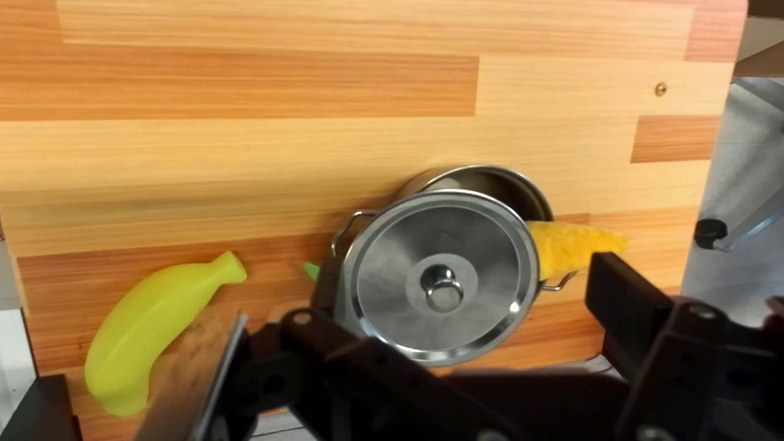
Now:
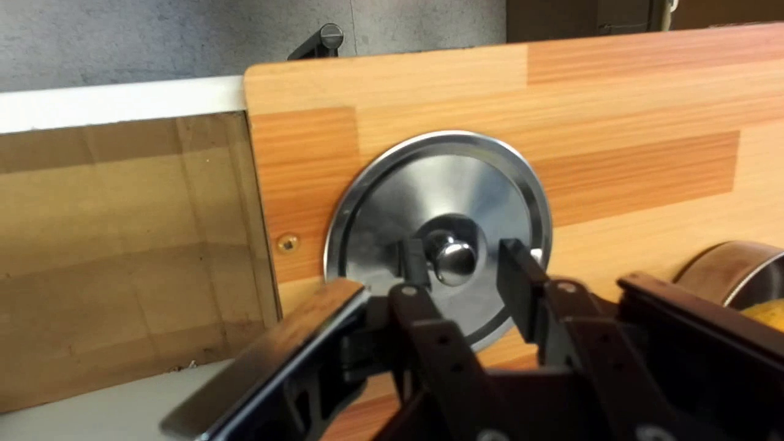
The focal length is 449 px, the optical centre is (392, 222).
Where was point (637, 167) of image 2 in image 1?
[366, 73]
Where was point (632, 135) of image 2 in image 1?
[357, 39]
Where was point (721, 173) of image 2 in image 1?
[459, 96]
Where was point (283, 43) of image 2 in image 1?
out of view
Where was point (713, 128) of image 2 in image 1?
[446, 49]
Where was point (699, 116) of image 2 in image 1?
[428, 34]
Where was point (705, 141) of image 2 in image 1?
[438, 61]
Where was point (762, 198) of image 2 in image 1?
[507, 129]
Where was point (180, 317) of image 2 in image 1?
out of view
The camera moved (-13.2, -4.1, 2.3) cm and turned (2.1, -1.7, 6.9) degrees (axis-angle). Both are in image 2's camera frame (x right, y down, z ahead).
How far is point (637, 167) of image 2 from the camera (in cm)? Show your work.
Match in image 1: (366, 73)
Lens distortion: small
With the camera's turn undone = (366, 73) rotated by (-2.1, 1.7, -6.9) degrees = (363, 95)
Shift in x = 363 - 637 = -274 px
Pixels from centre = 363 - 392 = -29 px
Depth = (focal length * move right - pixels from centre * move ahead) / shift = (449 * (-13.2) - (-29) * 2.3) / (-274) = (-5926.8 - (-66.7)) / (-274) = -5860.1 / (-274) = 21.4 cm
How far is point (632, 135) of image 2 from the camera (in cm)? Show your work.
Match in image 1: (357, 39)
Lens distortion: small
With the camera's turn undone = (357, 39) rotated by (-2.1, 1.7, -6.9) degrees = (350, 63)
Shift in x = 350 - 632 = -282 px
Pixels from centre = 350 - 392 = -42 px
Depth = (focal length * move right - pixels from centre * move ahead) / shift = (449 * (-13.2) - (-42) * 2.3) / (-282) = (-5926.8 - (-96.6)) / (-282) = -5830.2 / (-282) = 20.7 cm
